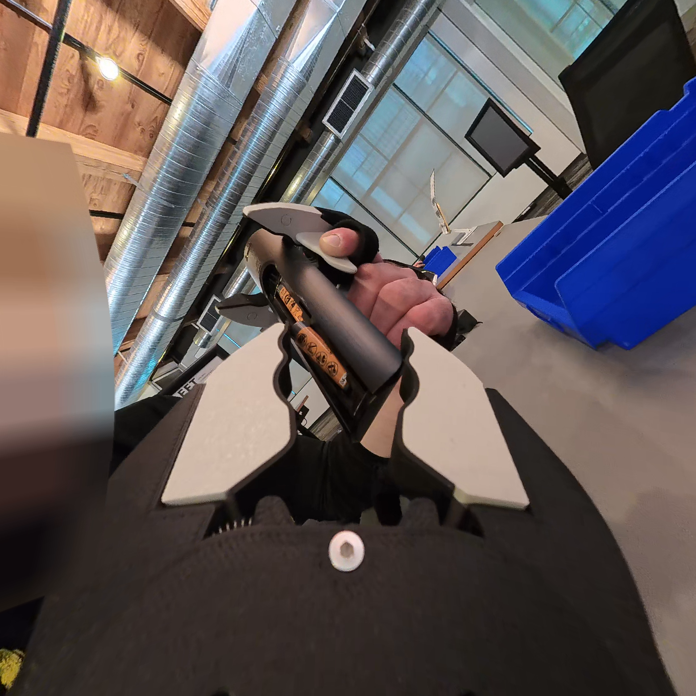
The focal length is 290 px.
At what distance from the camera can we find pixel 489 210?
174.40 inches

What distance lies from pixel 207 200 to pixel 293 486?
3.671m

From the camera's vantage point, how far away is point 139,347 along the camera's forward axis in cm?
392.7

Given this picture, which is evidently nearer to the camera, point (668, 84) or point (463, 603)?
point (463, 603)

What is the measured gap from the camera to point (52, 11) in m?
1.699

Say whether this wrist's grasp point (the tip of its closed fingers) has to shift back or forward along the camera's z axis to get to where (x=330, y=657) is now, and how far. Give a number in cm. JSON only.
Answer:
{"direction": "back", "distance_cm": 10.5}

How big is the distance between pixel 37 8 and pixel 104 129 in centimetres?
75.4

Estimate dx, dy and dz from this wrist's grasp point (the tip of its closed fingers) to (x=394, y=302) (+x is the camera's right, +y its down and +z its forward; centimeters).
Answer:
(3.1, -2.2, 5.2)

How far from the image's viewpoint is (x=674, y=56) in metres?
0.722

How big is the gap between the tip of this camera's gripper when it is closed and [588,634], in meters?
0.119

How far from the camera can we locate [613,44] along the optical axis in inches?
33.44

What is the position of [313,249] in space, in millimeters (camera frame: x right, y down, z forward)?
(-23, -65, 193)

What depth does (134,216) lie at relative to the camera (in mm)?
2560

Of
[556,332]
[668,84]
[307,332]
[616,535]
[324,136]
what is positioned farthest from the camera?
[324,136]

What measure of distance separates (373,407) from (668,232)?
29.4 centimetres

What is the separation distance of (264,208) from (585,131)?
1499 mm

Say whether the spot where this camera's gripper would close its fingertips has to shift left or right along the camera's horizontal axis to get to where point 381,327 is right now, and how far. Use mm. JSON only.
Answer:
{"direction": "right", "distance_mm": 23}

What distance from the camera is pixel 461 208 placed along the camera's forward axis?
4.607m

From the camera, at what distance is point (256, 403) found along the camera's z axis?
8.4cm

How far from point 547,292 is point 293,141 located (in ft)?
15.202

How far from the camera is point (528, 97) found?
3.987 meters

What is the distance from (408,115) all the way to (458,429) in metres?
5.651

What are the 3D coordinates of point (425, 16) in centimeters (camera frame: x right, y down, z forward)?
(92.3, -394.9, 348.2)

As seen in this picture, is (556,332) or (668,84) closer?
(556,332)

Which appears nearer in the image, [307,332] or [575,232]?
[307,332]

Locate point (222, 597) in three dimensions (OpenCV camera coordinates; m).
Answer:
(-0.019, 0.037, 0.044)

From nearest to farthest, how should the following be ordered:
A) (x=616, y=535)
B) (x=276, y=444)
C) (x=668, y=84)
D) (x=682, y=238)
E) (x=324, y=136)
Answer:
(x=276, y=444) < (x=616, y=535) < (x=682, y=238) < (x=668, y=84) < (x=324, y=136)
